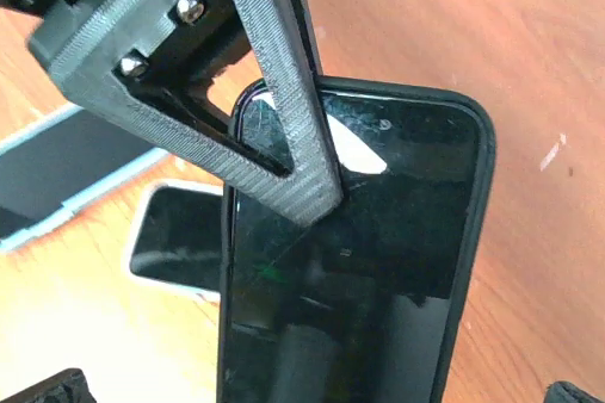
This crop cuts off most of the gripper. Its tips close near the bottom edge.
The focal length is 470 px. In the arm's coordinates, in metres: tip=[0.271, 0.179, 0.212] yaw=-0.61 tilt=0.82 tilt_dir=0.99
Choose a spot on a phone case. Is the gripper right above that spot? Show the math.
Phone case: pixel (328, 84)
Where the gripper would land: (324, 397)
Offset right in the image ≈ 0.003 m
Offset up in the image ≈ 0.085 m
Image right, in the arm's axes = (cos(yaw), sin(yaw)) = (cos(-0.61), sin(-0.61)) = (0.820, -0.573)
Image up, in the arm's axes = (-sin(yaw), cos(yaw)) = (0.573, 0.820)
Move = offset right × image right + offset up × image up = 0.003 × (0.820, -0.573) + 0.085 × (0.573, 0.820) = (0.051, 0.068) m
Target = tip + move = (0.271, 0.179) + (0.051, 0.068) = (0.322, 0.247) m
Length of the move = √(0.051² + 0.068²) = 0.085 m
Lined up (within 0.02 m)? 0.085 ≥ 0.02, so no
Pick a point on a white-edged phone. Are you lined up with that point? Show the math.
White-edged phone: pixel (174, 243)
Where the gripper would land: (324, 397)
Offset right in the image ≈ -0.104 m
Offset up in the image ≈ 0.100 m
Image right, in the arm's axes = (cos(yaw), sin(yaw)) = (cos(-0.61), sin(-0.61)) = (0.820, -0.573)
Image up, in the arm's axes = (-sin(yaw), cos(yaw)) = (0.573, 0.820)
Move = offset right × image right + offset up × image up = -0.104 × (0.820, -0.573) + 0.100 × (0.573, 0.820) = (-0.028, 0.142) m
Target = tip + move = (0.271, 0.179) + (-0.028, 0.142) = (0.243, 0.321) m
Length of the move = √((-0.028)² + 0.142²) = 0.145 m
Lined up (within 0.02 m)? 0.145 ≥ 0.02, so no
